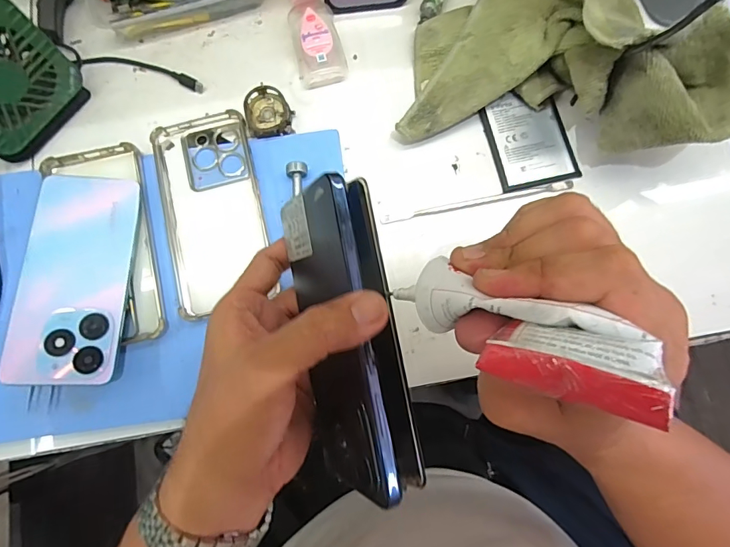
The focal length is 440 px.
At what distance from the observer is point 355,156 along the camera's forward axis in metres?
0.39

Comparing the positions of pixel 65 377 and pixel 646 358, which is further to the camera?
pixel 65 377

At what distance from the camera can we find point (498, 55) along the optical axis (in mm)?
357

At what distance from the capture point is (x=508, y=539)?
311mm

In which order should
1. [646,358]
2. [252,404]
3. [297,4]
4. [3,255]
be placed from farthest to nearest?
[297,4], [3,255], [252,404], [646,358]

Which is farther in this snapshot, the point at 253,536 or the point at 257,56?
the point at 257,56

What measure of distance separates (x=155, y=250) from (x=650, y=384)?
33.9 centimetres

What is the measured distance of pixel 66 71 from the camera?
14.11 inches

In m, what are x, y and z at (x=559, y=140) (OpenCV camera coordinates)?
(0.166, -0.114, 0.382)

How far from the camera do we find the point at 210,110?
39.3 centimetres

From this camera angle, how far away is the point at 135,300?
13.76 inches

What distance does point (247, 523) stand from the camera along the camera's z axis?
0.24 meters

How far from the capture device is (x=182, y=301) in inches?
13.68

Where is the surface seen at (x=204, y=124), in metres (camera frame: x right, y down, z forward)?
(-0.140, -0.129, 0.377)

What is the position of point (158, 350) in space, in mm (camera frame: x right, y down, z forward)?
(-160, 59, 341)

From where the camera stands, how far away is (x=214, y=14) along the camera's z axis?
409mm

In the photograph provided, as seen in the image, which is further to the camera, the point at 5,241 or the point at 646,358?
the point at 5,241

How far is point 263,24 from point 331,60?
0.09 meters

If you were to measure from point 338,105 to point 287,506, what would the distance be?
384 millimetres

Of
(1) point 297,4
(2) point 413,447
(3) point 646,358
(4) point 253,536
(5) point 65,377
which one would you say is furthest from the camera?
(1) point 297,4

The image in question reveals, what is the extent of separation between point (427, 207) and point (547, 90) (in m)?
0.14

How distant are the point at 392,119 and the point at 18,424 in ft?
1.27

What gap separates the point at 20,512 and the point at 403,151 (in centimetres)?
120.4
